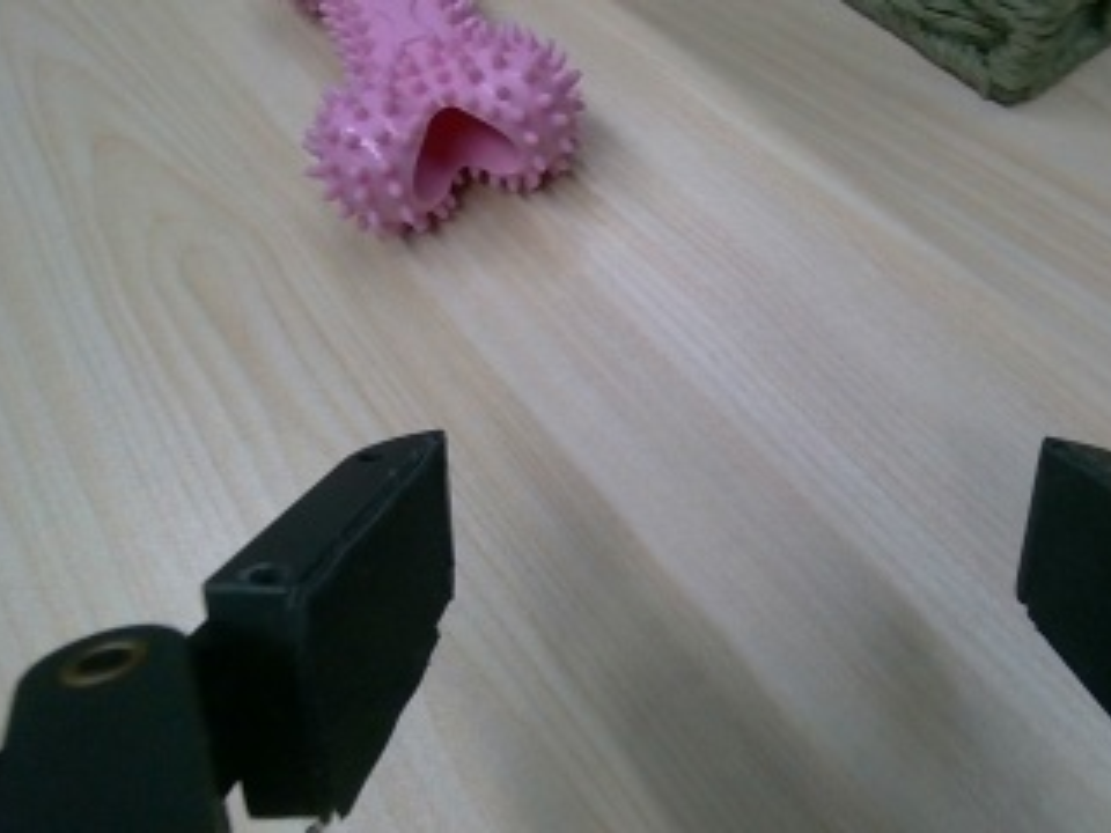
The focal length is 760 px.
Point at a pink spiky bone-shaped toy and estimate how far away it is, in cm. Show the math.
Position in the image: (449, 109)
Endpoints: (317, 116), (578, 116)
Span in pixels = 578 - 317 = 261 px
Actual span: about 5.3 cm
Depth = focal length * actual span / span in pixels = 760 * 5.3 / 261 = 15.4 cm
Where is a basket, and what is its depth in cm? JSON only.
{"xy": [1008, 43], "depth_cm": 16.7}
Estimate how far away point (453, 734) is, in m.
0.126
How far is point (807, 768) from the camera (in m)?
0.120
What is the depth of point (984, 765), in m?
0.118
